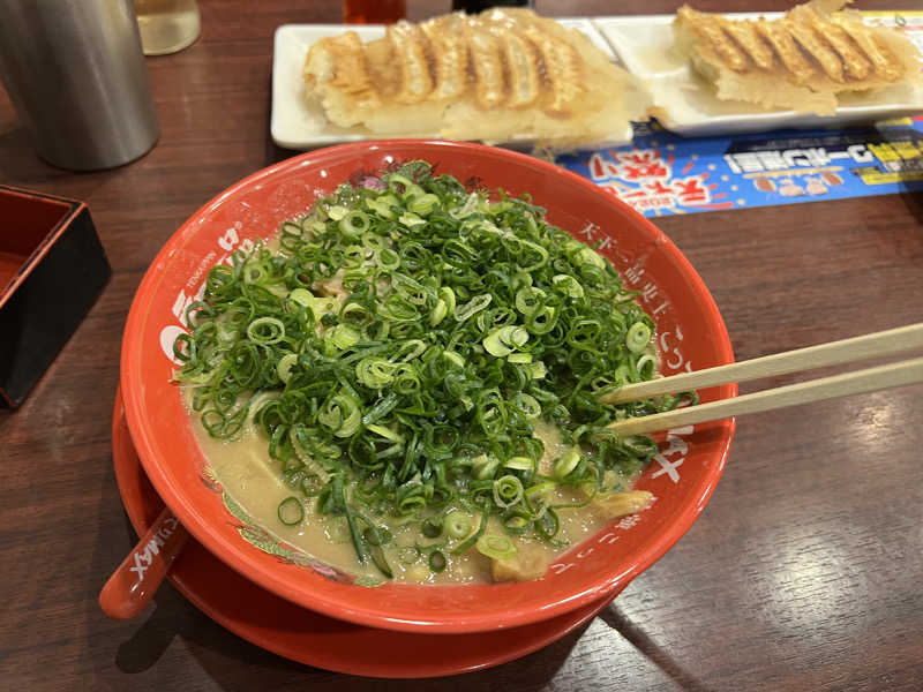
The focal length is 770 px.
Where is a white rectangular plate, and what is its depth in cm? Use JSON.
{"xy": [315, 122], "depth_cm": 39.9}
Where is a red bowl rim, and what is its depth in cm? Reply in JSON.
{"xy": [337, 606], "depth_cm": 20.3}
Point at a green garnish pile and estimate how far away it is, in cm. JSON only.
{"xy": [424, 362], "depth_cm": 25.5}
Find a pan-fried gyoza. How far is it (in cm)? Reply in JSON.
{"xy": [477, 81], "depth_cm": 41.1}
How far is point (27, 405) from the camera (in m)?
0.288
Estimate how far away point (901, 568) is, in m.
0.282
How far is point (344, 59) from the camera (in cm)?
41.5
